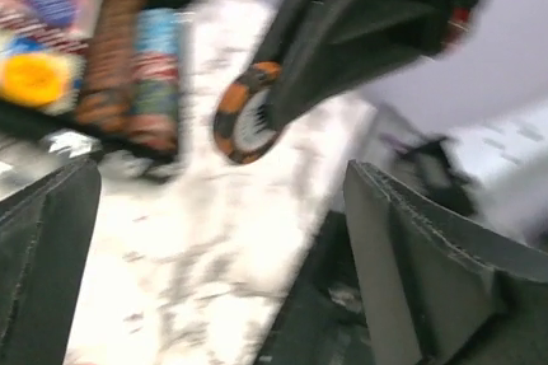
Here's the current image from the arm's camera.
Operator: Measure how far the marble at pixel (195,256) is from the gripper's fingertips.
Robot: approx. 29.0 centimetres
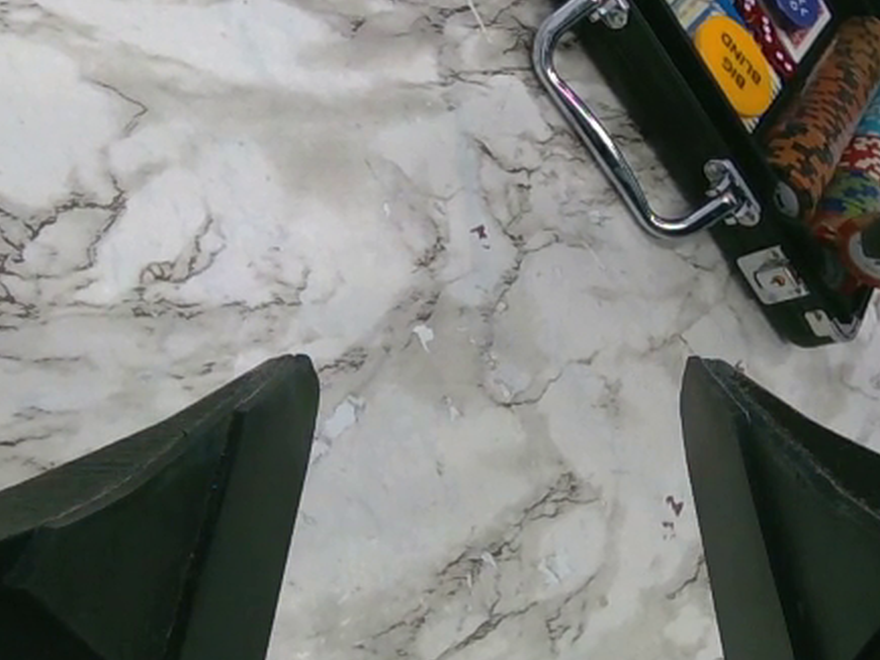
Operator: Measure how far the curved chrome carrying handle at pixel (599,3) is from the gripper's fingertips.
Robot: approx. 21.4 centimetres
